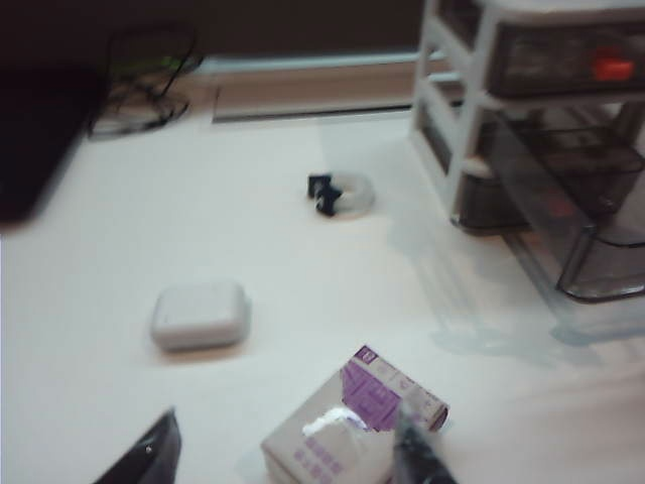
### How far is the surface at (184, 39) from where the picture was taken? A rough figure will do. Tell me briefly.
The surface at (184, 39) sits about 572 mm away.

### distance from camera to the surface at (510, 441)? A rough figure will do. Tell me briefly.
235 mm from the camera.

### If I'm looking through this camera, how far away is the surface at (428, 297)? A rough figure will do. Tell me briefly.
Depth: 310 mm.

### Compare the depth of the surface at (590, 398) and the surface at (366, 251); which is closer to the camera? Tell me briefly.
The surface at (590, 398) is closer.

### How far away from the viewer does the surface at (507, 391) sit? A rough figure will do. Tell me briefly.
Estimated at 256 mm.

